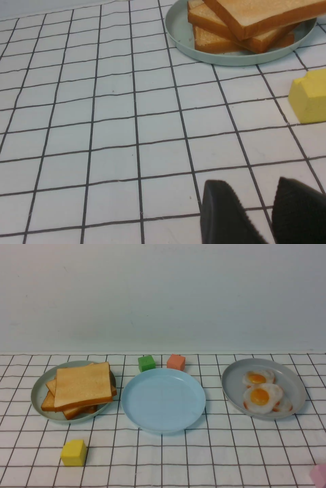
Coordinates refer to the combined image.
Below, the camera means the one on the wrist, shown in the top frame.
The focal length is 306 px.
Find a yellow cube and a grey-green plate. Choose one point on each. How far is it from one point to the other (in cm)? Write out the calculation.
Yellow cube: pixel (318, 96), depth ≈ 27.3 cm
Grey-green plate: pixel (180, 30), depth ≈ 44.8 cm
Difference across the image ≈ 14.8 cm
Depth difference = 44.8 - 27.3 = 17.5 cm
Straight-line distance = √(difference across the image² + depth difference²) = √(14.8² + 17.5²) = 22.9 cm
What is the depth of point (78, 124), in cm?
34.3
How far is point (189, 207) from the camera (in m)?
0.25
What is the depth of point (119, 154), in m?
0.30
